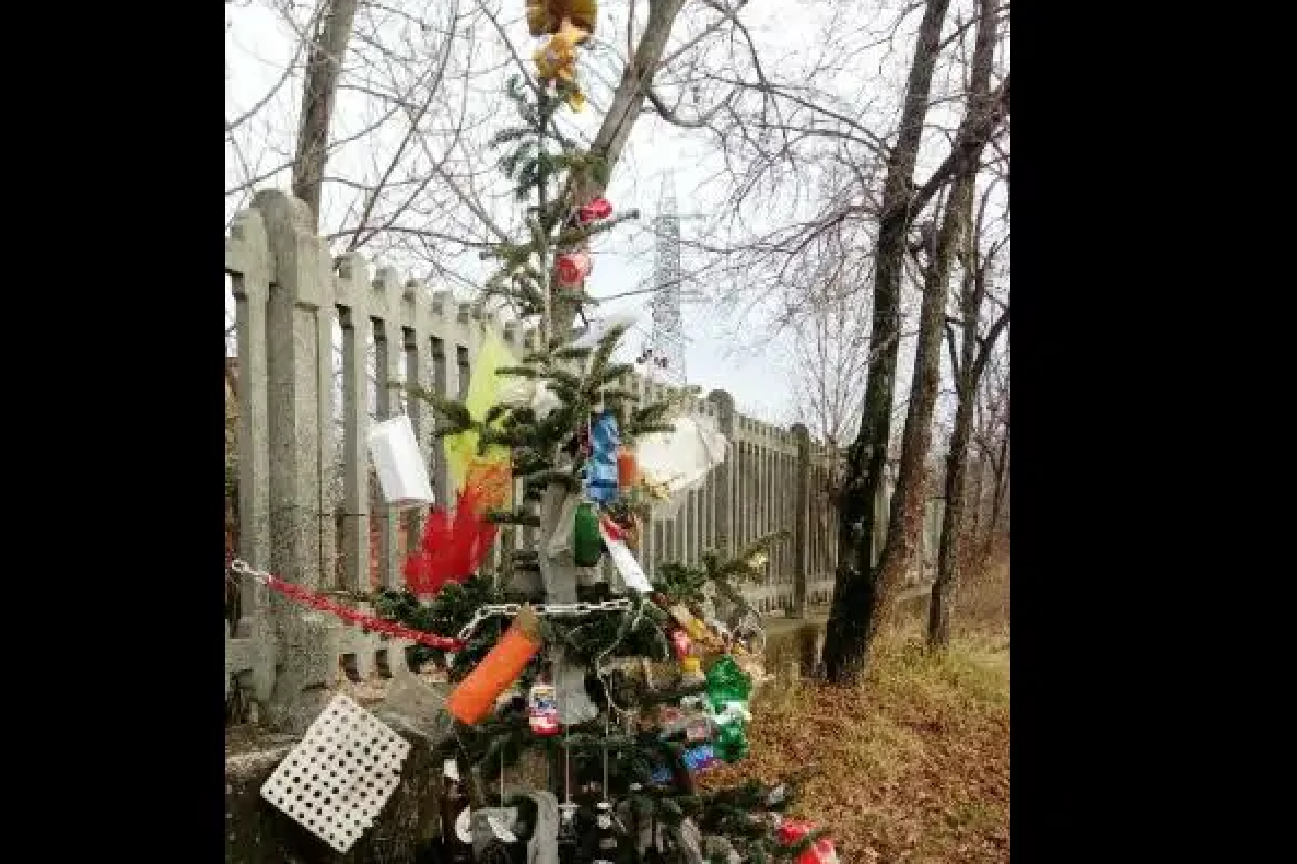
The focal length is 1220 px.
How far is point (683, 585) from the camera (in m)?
2.372
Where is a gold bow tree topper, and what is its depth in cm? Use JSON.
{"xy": [561, 25], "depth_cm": 236.4}
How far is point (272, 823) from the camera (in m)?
2.475
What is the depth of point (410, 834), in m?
2.765
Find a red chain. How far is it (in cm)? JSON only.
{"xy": [364, 617], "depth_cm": 235.1}
